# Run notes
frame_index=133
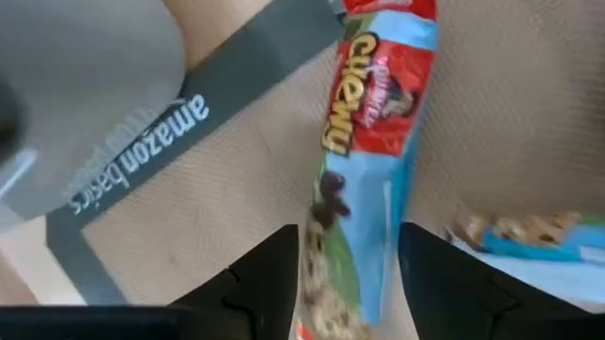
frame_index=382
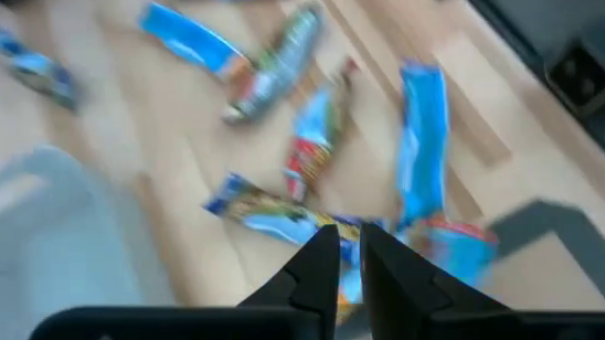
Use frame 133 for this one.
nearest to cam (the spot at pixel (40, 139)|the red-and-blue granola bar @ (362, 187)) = the red-and-blue granola bar @ (362, 187)
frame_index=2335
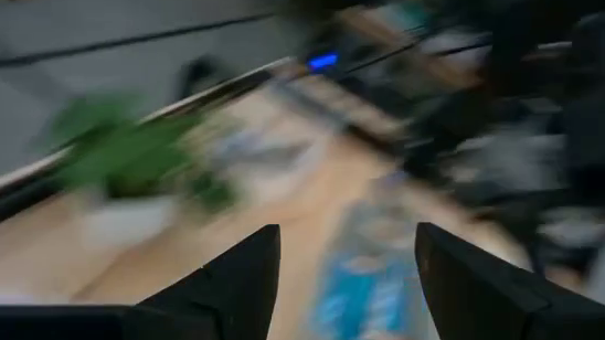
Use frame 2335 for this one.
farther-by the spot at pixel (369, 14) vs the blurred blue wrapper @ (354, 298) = 155.9 centimeters
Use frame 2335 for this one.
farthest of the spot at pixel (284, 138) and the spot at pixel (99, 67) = the spot at pixel (99, 67)
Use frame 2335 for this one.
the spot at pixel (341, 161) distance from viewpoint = 61.5 centimeters
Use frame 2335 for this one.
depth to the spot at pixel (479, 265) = 7.4 centimeters
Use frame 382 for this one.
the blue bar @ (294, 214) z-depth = 25.1 centimeters
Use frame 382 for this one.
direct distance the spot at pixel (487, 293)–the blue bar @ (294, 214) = 14.2 centimeters
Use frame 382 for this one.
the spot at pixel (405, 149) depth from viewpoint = 26.3 centimeters
